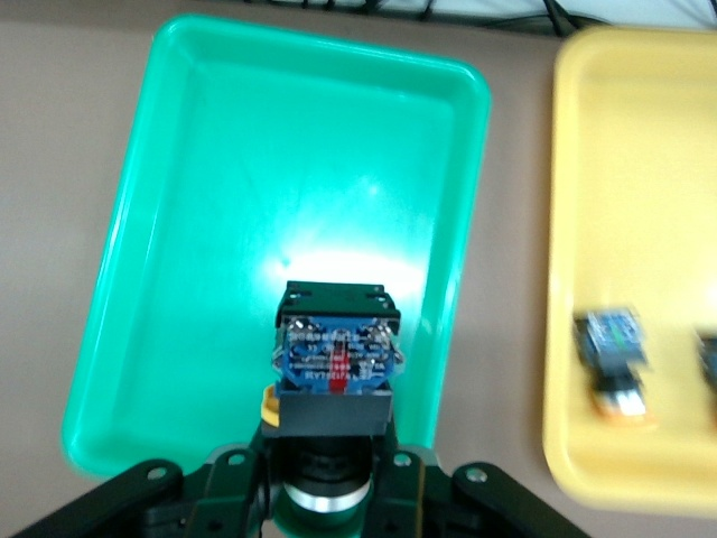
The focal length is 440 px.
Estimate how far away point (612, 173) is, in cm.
33.3
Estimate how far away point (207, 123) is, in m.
0.338
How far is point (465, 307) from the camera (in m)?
0.327
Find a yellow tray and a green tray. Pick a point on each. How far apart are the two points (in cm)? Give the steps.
Yellow tray: pixel (633, 219), depth ~ 33.0 cm
Green tray: pixel (292, 156), depth ~ 33.6 cm
Offset in the image plane ~ 26.7 cm
Depth offset = 33.6 - 33.0 = 0.6 cm
Distance = sqrt(offset in the image plane**2 + depth offset**2) = sqrt(26.7**2 + 0.6**2) = 26.7 cm
